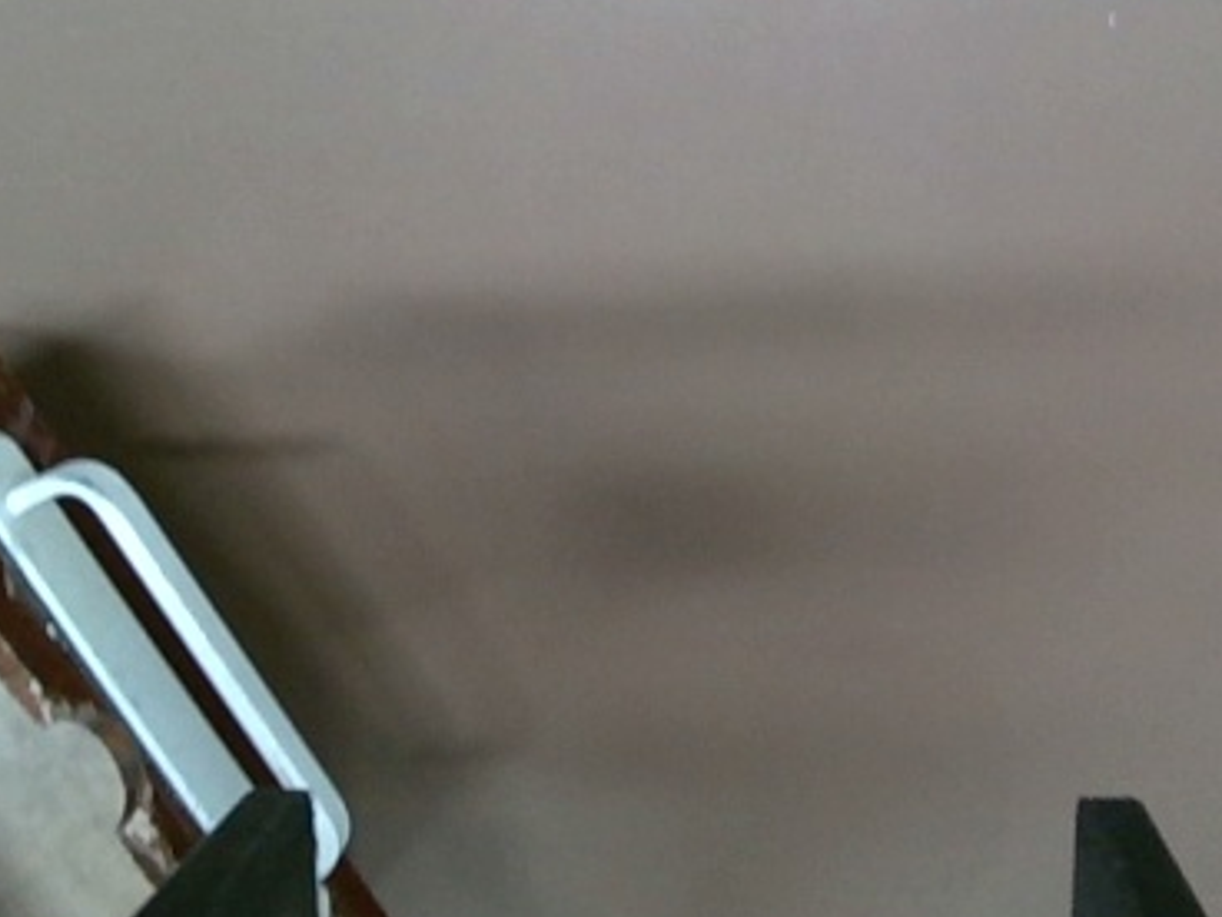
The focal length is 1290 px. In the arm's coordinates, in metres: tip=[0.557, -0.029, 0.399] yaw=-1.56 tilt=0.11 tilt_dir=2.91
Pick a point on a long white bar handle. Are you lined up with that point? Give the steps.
Long white bar handle: at (134, 639)
Going straight down, the gripper lands at: (769, 212)
Error right in the picture ≈ -0.217 m
Error up in the picture ≈ -0.121 m
Picture right, in the arm's axes = (cos(yaw), sin(yaw)) = (cos(-1.56), sin(-1.56)) = (0.011, -1.000)
Picture up, in the arm's axes = (-sin(yaw), cos(yaw)) = (1.000, 0.011)
Move = error right × picture right + error up × picture up = -0.217 × (0.011, -1.000) + (-0.121) × (1.000, 0.011) = (-0.123, 0.216) m
New position = tip + move = (0.557, -0.029) + (-0.123, 0.216) = (0.434, 0.187) m
Length of the move = √((-0.123)² + 0.216²) = 0.249 m
Lined up (within 0.02 m)? 0.249 ≥ 0.02, so no
